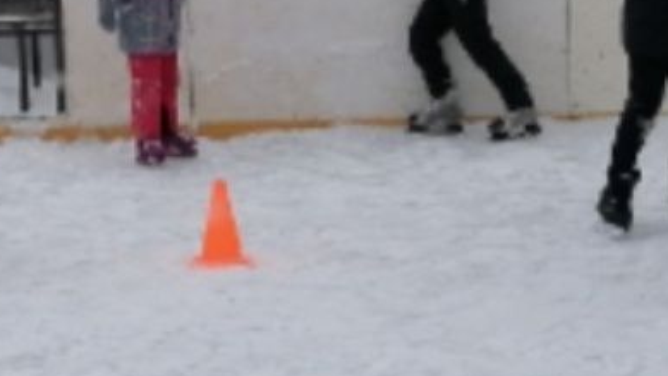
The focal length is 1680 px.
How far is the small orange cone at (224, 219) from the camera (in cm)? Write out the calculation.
Opposite edges: (223, 180), (203, 268)
True size ≈ 34.7 cm
Apparent size = √((223 - 203)² + (268 - 180)²) = 90 px
Distance from the camera = focal length × true size / apparent size = 1680 × 34.7 / 90 = 647.7 cm
